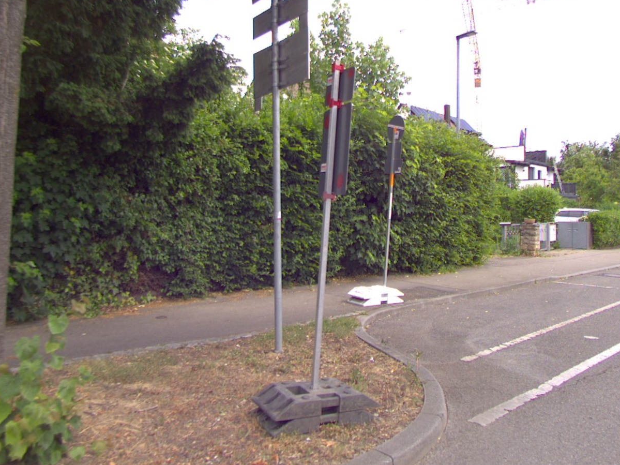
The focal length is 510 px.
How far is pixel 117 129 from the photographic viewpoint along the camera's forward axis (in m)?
6.10

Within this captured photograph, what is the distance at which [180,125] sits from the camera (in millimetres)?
6626

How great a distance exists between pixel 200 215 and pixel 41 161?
8.29 feet

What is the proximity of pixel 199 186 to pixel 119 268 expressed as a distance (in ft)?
5.47

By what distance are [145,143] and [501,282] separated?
292 inches

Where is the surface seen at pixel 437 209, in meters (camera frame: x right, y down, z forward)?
(2.96, -0.51, 11.93)

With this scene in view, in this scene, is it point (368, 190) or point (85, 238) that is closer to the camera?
point (85, 238)

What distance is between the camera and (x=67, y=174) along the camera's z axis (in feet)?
21.6

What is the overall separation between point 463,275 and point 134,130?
7682 mm

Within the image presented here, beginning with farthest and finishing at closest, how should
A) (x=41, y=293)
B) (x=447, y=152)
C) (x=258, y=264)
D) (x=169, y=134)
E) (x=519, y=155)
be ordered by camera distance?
(x=519, y=155), (x=447, y=152), (x=258, y=264), (x=169, y=134), (x=41, y=293)

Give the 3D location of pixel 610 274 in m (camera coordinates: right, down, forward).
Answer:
(7.55, 1.00, 13.00)

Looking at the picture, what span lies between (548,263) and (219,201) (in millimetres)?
10685

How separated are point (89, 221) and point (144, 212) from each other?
760 millimetres

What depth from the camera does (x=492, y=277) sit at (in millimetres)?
11365

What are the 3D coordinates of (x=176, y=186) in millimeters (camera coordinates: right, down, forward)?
(-2086, -699, 7990)

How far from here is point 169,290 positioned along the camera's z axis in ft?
26.3

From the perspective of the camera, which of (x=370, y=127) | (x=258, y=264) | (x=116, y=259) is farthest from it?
(x=370, y=127)

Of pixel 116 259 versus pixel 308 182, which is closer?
pixel 116 259

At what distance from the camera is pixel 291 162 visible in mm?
9107

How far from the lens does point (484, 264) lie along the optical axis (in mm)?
13925

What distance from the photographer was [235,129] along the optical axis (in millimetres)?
8422

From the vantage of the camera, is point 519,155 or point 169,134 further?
point 519,155

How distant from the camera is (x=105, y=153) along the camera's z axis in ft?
23.0
